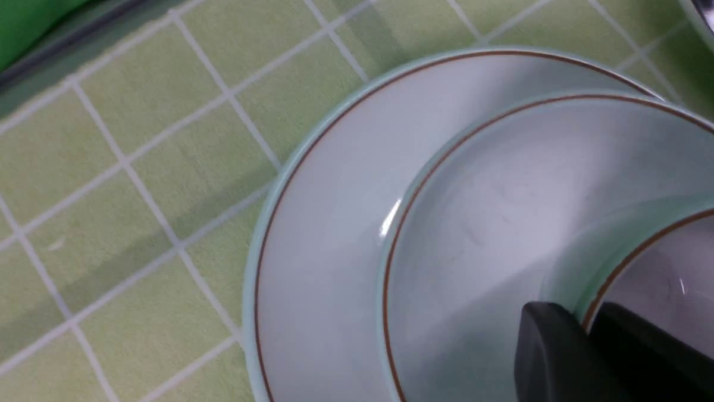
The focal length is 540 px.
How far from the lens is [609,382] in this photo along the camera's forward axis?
8.6 cm

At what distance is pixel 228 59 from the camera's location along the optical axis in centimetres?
19.6

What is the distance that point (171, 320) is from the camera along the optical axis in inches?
7.09

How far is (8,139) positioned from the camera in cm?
19.3

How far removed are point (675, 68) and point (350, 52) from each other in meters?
0.115

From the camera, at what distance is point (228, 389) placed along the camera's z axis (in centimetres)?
17.5

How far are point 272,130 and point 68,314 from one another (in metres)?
0.092

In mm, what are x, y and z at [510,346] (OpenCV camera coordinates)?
(43, 41, 149)

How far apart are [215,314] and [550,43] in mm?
150

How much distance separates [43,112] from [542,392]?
187mm

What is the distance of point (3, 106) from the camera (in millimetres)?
196

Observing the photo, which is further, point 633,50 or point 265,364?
point 633,50

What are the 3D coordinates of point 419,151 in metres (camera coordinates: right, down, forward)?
(0.020, -0.016, 0.171)

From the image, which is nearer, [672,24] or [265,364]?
[265,364]

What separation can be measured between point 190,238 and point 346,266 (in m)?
0.056

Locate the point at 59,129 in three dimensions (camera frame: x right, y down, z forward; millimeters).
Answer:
(-105, -25, 193)

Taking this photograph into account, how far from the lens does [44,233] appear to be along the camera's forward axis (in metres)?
0.187

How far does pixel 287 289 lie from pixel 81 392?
0.078 meters

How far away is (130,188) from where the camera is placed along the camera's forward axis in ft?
0.619

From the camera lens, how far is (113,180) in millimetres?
190
